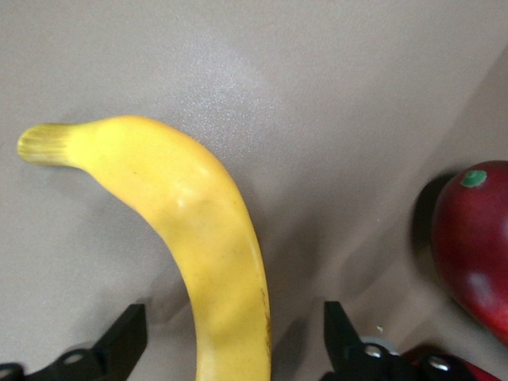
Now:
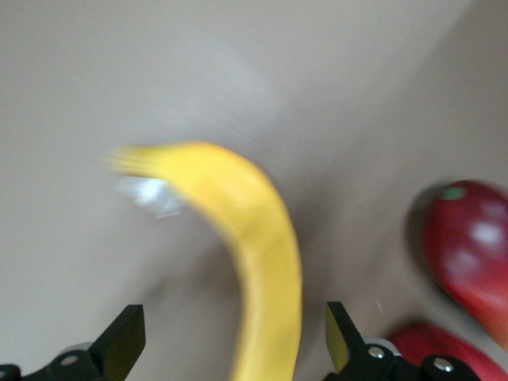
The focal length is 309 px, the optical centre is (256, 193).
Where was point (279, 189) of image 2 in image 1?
[242, 179]
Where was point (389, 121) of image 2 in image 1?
[385, 87]
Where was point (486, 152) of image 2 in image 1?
out of view
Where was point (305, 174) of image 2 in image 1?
[276, 158]
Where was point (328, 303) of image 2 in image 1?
on the gripper
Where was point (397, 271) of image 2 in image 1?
[402, 285]
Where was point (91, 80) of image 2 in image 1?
out of view
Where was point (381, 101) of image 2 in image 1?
[373, 62]
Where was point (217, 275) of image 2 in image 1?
[162, 294]
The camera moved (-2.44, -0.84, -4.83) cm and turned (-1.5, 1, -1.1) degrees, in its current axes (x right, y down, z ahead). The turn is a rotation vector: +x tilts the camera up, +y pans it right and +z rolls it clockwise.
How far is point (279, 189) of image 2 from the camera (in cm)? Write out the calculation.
Same point in image 1: (242, 179)
Lens distortion: small
Without the rotation = (242, 179) rotated by (1.5, -1, 1.1) degrees = (237, 171)
Shift in x = 237 - 279 = -42 px
Pixels from centre = 237 - 256 = -19 px
Depth = (focal length * move right - pixels from centre * move ahead) / shift = (309 * (-2.44) - (-19) * (-4.83)) / (-42) = (-753.96 - 91.77) / (-42) = -845.73 / (-42) = 20.1 cm
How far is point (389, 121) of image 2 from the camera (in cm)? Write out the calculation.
Same point in image 1: (385, 87)
Lens distortion: small
Without the rotation = (385, 87) rotated by (1.5, -1, 1.1) degrees = (382, 81)
Shift in y = 81 - 121 = -40 px
Pixels from centre = 81 - 193 = -112 px
Depth = (focal length * move down - pixels from centre * move ahead) / shift = (309 * (-0.84) - (-112) * (-4.83)) / (-40) = (-259.56 - 540.96) / (-40) = -800.52 / (-40) = 20.0 cm
